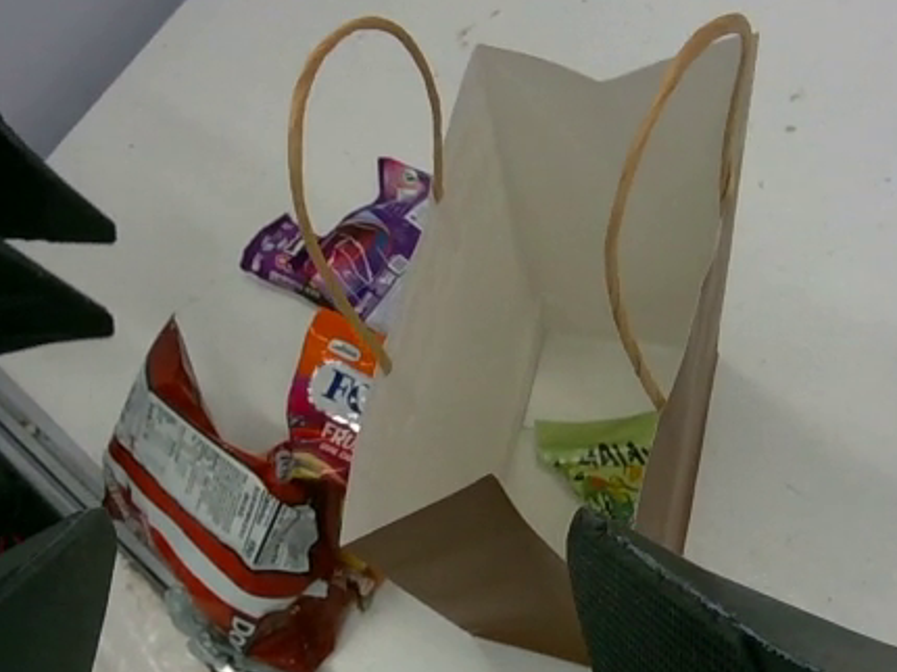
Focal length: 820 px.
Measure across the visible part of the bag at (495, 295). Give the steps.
Real size ≈ 25.7 cm
Edge pixels: (454, 619), (527, 54)
Size in the image = √((527 - 454)² + (619 - 54)²) = 570 px
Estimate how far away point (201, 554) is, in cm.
48.8
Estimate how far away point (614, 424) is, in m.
0.499
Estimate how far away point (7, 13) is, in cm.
75.2
